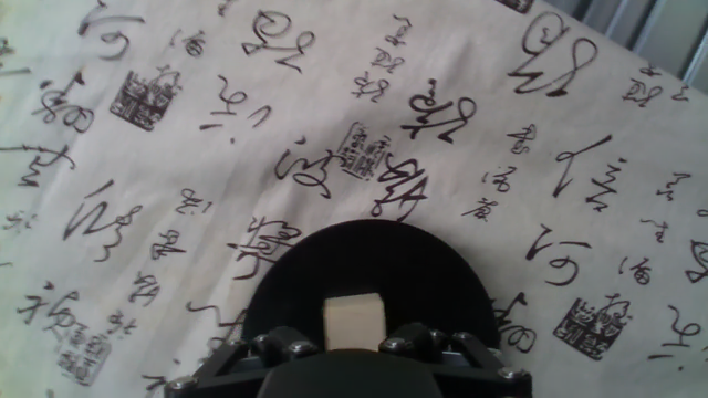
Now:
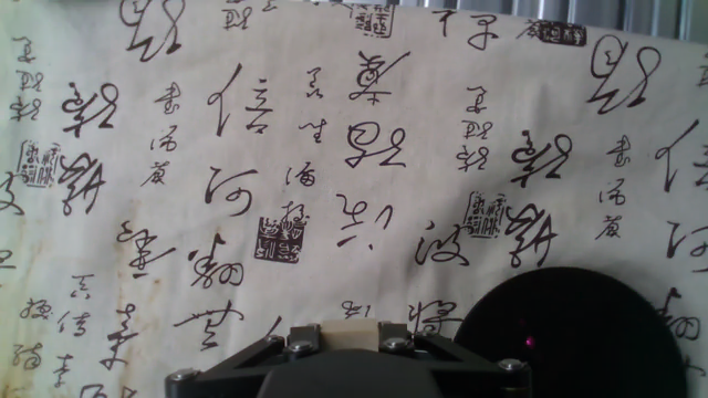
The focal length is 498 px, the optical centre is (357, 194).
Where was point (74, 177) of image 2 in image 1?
out of view
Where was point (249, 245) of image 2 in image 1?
[108, 96]
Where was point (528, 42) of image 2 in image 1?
out of view
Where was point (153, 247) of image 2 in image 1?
[7, 60]
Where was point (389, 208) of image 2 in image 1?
[268, 109]
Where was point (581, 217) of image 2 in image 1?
[458, 190]
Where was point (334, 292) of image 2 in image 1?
[178, 175]
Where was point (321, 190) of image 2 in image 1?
[204, 65]
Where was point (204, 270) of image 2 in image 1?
[50, 103]
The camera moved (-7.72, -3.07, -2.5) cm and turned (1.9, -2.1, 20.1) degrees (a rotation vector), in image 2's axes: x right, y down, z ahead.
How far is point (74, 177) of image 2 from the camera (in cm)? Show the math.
Same point in image 1: out of view, so can't triangulate
Depth ≈ 33.9 cm
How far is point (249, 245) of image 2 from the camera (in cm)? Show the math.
Same point in image 1: (108, 96)
Lens distortion: small
Corrected for the turn = (108, 96) rotated by (-1.9, 2.1, -20.1) degrees = (116, 201)
Disparity in x = 116 - 249 = -133 px
Pixels from centre = 116 - 357 = -241 px
Depth = (focal length * move right - pixels from centre * move ahead) / disparity = (498 * (-7.72) - (-241) * (-2.5)) / (-133) = (-3844.56 - 602.5) / (-133) = -4447.06 / (-133) = 33.4 cm
